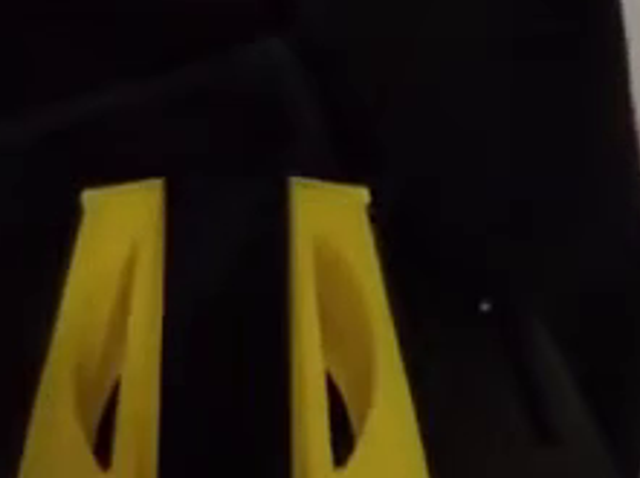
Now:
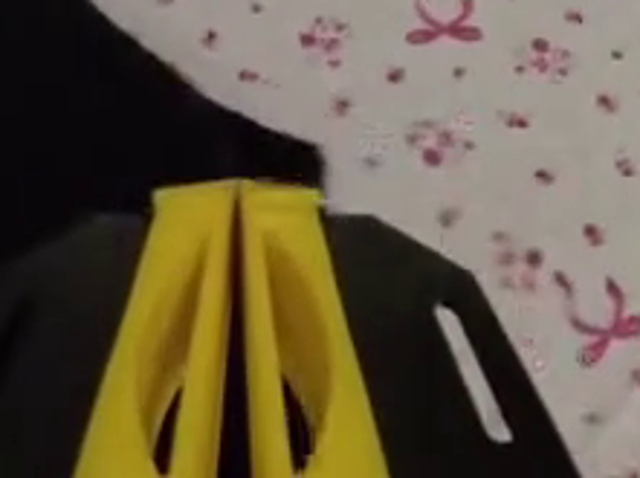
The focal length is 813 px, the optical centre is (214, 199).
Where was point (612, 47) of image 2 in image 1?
out of view
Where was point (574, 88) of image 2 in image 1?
out of view
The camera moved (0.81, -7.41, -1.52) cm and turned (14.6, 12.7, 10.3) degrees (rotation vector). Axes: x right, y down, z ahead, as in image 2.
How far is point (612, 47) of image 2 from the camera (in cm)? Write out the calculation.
Same point in image 1: out of view, so can't triangulate
Estimated depth ≈ 25.7 cm
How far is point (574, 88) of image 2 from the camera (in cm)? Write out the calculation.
Same point in image 1: out of view, so can't triangulate
Estimated depth ≈ 25.3 cm
